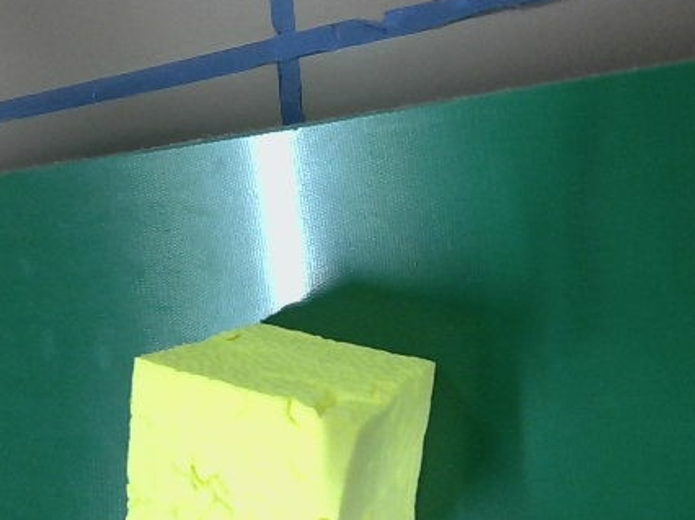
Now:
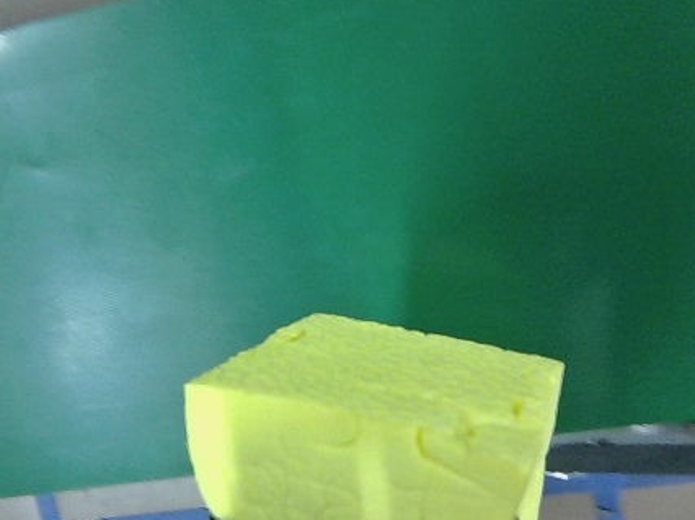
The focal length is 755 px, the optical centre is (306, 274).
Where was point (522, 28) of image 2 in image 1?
out of view
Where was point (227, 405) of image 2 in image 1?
moved
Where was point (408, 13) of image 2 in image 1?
out of view
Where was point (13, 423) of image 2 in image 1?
out of view
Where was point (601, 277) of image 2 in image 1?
out of view
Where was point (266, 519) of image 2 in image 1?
moved
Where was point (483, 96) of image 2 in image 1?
out of view
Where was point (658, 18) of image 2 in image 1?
out of view
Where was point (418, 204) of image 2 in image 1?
out of view
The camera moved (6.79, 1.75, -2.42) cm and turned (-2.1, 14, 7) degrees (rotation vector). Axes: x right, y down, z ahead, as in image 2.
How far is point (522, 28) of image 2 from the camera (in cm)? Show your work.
In image 1: out of view, so can't triangulate
Depth by eye ~ 19.7 cm
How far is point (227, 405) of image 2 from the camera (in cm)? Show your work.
In image 1: it moved, so can't triangulate
Depth by eye ~ 13.8 cm
